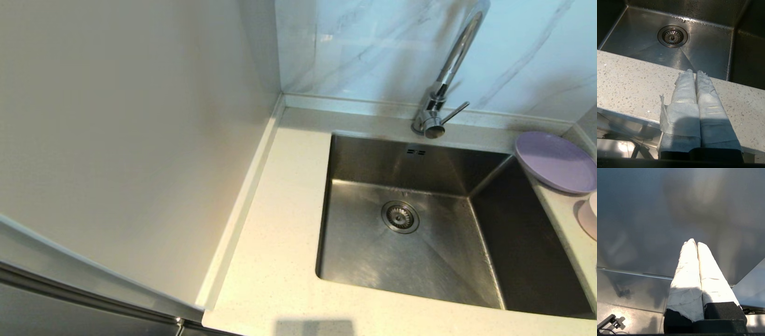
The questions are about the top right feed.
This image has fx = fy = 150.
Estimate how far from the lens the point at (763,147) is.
0.210 meters
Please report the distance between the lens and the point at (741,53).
0.475 meters
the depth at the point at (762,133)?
0.219 meters
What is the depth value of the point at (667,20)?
0.631 meters
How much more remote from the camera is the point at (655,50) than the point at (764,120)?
0.325 meters
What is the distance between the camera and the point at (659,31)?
0.600 meters
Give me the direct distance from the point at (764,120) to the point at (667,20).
0.547 meters
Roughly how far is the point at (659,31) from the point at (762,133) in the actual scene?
0.515 meters
